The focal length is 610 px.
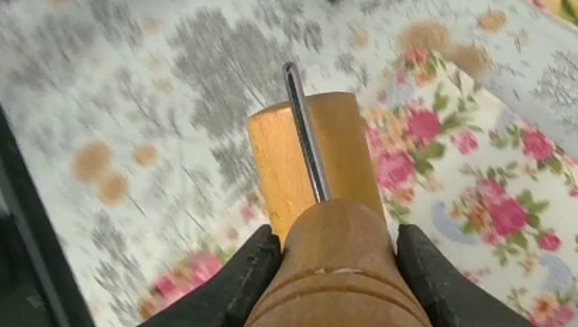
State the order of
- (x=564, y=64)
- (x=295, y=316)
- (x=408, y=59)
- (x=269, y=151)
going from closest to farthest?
(x=295, y=316), (x=269, y=151), (x=564, y=64), (x=408, y=59)

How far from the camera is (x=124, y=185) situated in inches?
20.66

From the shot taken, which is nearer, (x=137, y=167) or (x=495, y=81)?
(x=495, y=81)

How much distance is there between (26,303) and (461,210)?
1.164 feet

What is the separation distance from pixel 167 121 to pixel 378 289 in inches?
18.26

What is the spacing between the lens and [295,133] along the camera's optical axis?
0.194 m

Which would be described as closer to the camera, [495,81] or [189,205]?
[495,81]

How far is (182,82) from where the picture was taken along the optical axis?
1.797 ft

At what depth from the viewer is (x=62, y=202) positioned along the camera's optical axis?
1.785 feet

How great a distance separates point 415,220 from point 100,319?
0.253m

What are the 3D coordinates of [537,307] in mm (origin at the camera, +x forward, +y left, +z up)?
(362, -153, -89)

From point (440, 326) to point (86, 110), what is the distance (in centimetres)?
53.6

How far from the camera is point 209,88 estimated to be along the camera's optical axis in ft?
1.751

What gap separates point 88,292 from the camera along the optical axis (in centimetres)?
49.5

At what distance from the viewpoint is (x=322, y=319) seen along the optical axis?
0.080 meters

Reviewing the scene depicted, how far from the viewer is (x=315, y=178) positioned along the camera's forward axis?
0.186 m

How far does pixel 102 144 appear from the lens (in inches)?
21.77

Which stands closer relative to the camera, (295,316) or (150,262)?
(295,316)

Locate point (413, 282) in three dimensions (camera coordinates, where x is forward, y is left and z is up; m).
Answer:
(0.110, -0.023, -0.022)

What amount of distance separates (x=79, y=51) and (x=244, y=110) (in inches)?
8.17

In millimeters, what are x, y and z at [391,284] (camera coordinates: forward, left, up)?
(96, -16, -19)

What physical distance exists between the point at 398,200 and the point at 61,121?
1.097 ft

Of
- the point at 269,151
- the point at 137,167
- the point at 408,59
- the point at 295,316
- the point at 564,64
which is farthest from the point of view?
the point at 137,167
